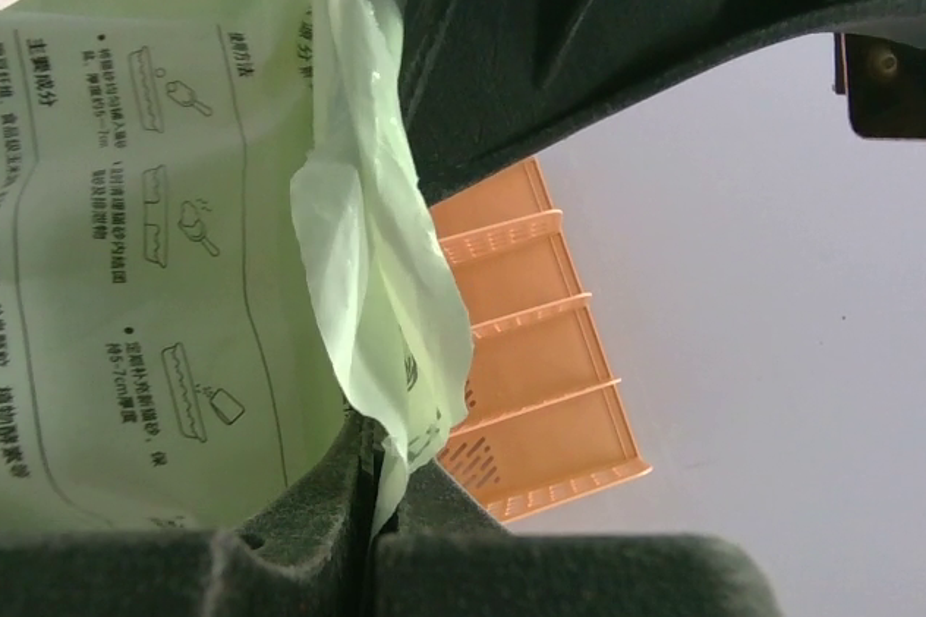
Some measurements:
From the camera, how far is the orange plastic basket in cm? 63.3
